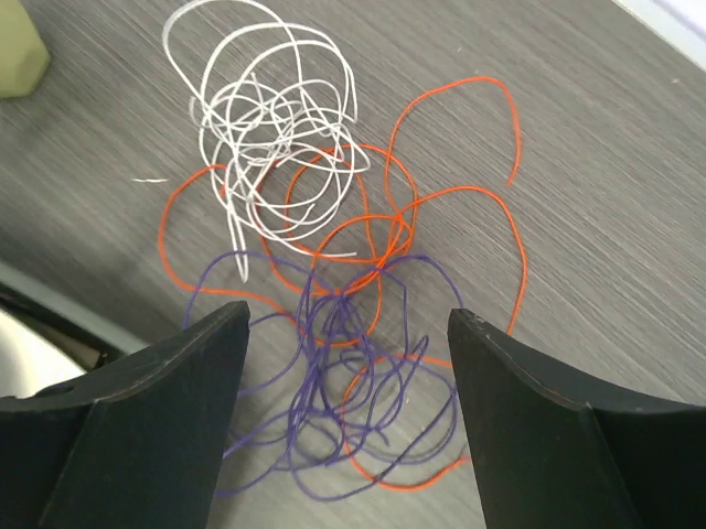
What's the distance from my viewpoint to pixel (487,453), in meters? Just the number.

0.106

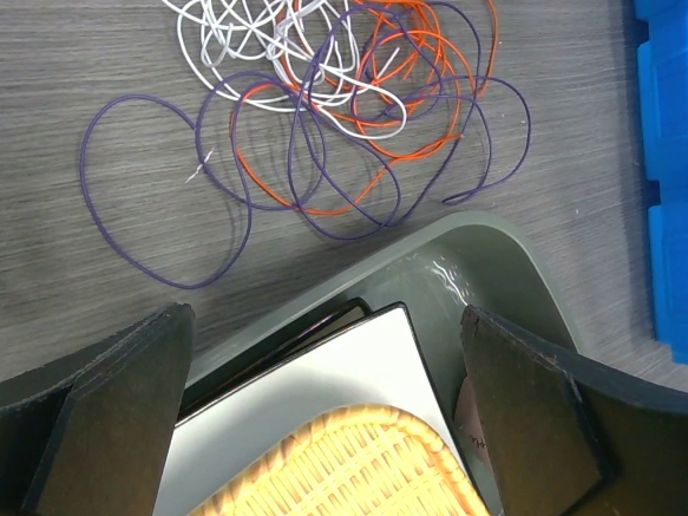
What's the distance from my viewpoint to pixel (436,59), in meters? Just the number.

0.323

